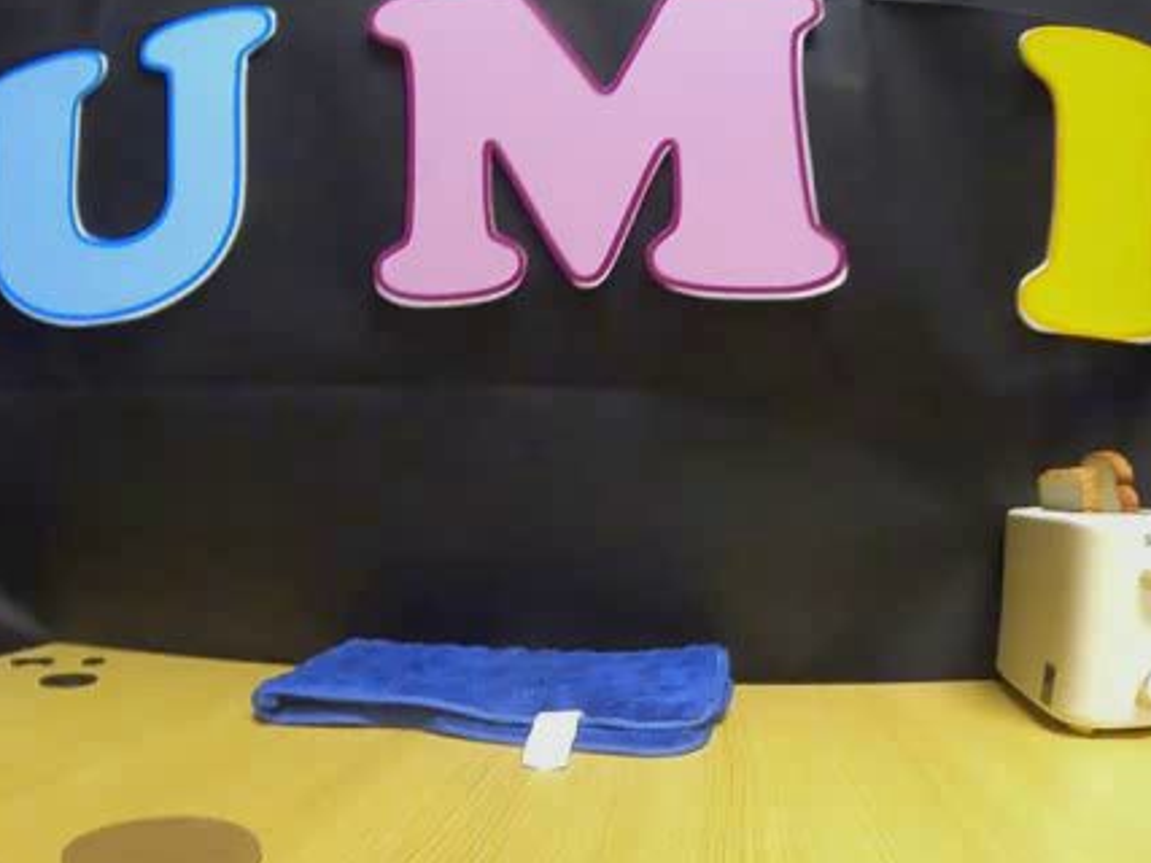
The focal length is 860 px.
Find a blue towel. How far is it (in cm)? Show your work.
Position in the image: (456, 689)
Opposite edges: (254, 693), (729, 700)
Apparent span = √((729 - 254)² + (700 - 693)²) = 475 px
Actual span ≈ 36.0 cm
Distance from the camera = focal length · actual span / apparent span = 860 · 36.0 / 475 = 65.2 cm
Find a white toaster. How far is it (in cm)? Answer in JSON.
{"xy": [1114, 575], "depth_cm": 46.7}
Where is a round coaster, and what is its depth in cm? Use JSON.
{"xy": [154, 858], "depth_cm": 35.8}
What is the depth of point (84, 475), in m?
0.762
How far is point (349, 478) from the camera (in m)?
0.730
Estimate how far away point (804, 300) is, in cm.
63.3
